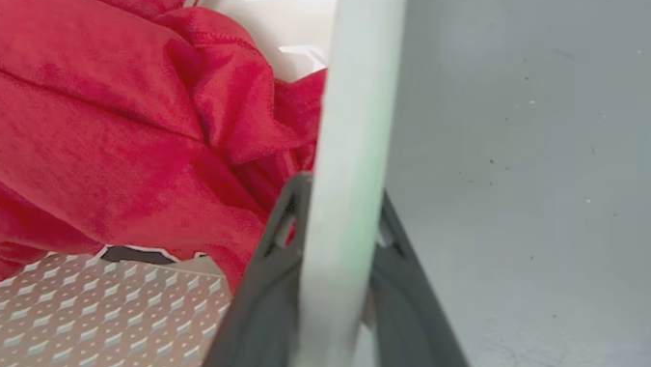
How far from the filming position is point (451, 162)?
0.242 metres

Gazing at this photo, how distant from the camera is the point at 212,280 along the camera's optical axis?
0.802 ft

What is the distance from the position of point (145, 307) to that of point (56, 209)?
0.199 feet

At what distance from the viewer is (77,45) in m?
0.199

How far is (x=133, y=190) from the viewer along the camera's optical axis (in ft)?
0.686

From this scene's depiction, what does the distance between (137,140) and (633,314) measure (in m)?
0.246

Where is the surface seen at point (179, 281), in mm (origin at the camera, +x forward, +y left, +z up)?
(244, 74, -49)

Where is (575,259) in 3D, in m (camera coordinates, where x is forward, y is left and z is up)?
(0.235, -0.122, -0.037)

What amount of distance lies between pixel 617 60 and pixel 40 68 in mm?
256

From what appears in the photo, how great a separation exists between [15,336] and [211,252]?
0.090 metres

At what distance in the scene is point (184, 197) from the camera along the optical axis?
0.210 meters

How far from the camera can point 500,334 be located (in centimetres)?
24.9

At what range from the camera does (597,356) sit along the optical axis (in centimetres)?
23.9

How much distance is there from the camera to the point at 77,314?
22.2cm

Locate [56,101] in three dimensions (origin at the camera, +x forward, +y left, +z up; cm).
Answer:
(20.0, 11.4, 3.5)

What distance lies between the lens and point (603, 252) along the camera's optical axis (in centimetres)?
23.1

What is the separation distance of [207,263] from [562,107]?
0.625 ft

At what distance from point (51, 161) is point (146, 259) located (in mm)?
70
